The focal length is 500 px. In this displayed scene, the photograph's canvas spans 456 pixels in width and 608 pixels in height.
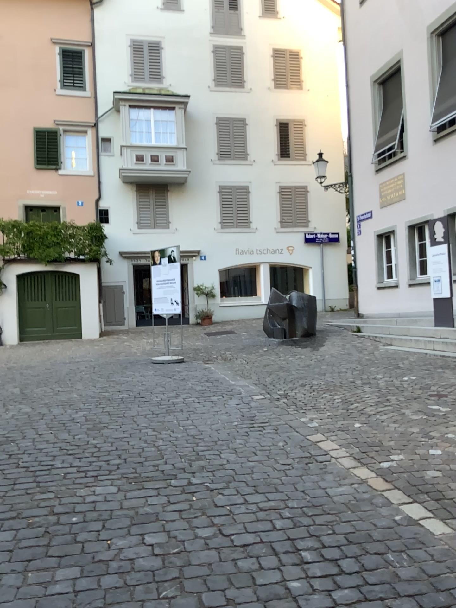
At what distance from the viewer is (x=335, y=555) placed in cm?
257

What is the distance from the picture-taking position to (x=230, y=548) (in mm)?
2639

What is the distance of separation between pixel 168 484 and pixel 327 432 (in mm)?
1712

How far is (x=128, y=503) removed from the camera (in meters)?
3.22

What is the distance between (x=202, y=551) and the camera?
2.62m

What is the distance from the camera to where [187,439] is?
461cm

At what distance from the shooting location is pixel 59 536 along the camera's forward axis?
282 centimetres

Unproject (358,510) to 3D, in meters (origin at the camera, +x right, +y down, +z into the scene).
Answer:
(0.80, 1.30, 3.06)

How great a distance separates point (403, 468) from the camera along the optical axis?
12.0 feet

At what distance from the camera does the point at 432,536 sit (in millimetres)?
2730

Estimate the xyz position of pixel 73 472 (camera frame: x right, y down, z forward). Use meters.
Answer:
(-1.15, 1.32, 3.79)

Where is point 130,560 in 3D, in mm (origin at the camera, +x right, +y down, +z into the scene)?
(-485, 1325, 2537)

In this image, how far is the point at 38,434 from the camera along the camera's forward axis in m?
4.94

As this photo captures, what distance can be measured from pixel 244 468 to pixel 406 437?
1473mm
